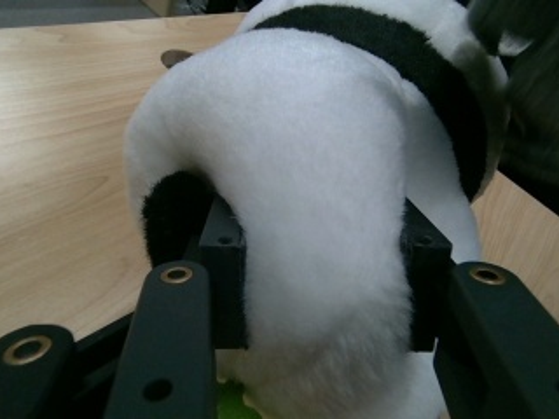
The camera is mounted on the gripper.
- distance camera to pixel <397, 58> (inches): 4
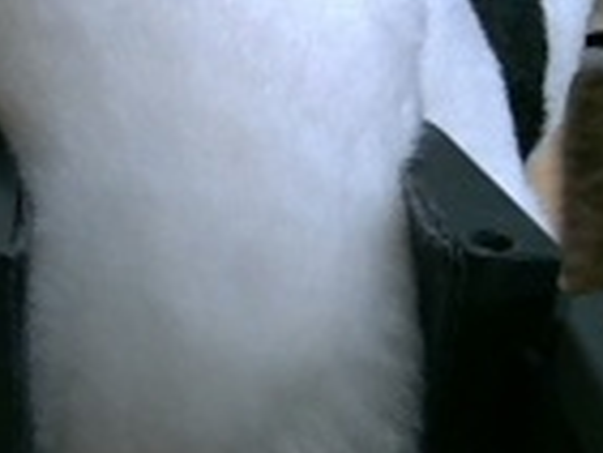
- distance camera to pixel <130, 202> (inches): 3
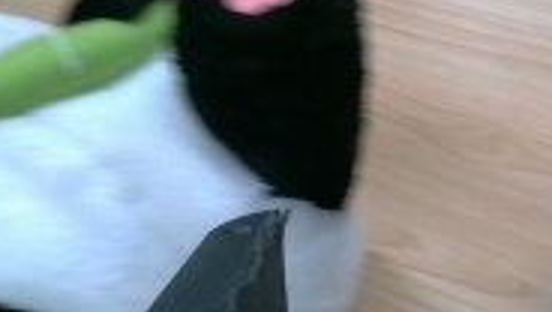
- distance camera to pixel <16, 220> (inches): 6
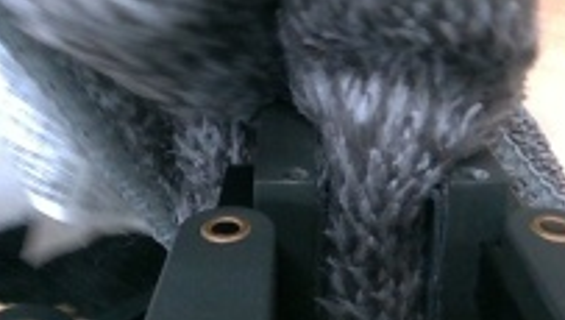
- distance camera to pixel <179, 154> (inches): 4
